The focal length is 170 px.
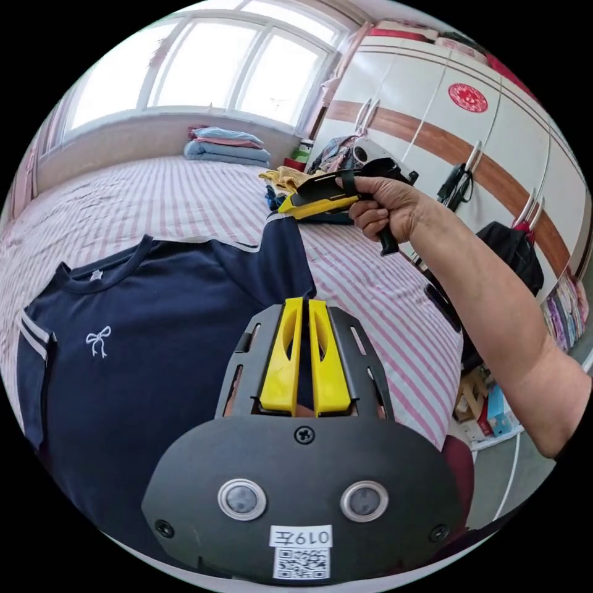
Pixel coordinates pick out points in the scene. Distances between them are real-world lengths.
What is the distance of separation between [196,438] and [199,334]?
276 mm

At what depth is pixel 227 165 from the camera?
109.5cm

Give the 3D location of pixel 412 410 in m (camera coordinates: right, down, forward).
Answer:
(0.262, 0.252, 0.302)

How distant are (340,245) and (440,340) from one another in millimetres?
557

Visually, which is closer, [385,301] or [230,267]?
[230,267]

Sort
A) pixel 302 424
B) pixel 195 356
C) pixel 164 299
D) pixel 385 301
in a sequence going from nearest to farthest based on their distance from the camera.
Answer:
pixel 302 424, pixel 195 356, pixel 164 299, pixel 385 301

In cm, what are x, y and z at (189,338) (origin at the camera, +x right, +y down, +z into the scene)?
(-19.2, 6.7, 26.7)

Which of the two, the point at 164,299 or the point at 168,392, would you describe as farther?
the point at 164,299

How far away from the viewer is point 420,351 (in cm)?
44.0

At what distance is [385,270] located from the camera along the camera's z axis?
675mm

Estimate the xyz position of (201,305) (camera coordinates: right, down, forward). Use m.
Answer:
(-0.191, 0.009, 0.311)

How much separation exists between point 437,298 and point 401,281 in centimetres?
27.2

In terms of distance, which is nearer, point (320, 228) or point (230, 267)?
point (230, 267)

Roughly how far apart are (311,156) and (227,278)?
2789 millimetres

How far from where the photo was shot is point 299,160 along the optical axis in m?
2.322

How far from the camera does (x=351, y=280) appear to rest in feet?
1.808

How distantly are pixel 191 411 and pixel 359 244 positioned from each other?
2.791ft

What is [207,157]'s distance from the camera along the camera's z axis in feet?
3.940

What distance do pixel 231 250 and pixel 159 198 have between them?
57.0 cm

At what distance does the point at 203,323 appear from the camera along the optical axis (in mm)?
290

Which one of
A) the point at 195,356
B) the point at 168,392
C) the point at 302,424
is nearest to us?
the point at 302,424

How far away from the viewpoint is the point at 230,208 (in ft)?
2.134

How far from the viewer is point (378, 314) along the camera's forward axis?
48.5 centimetres
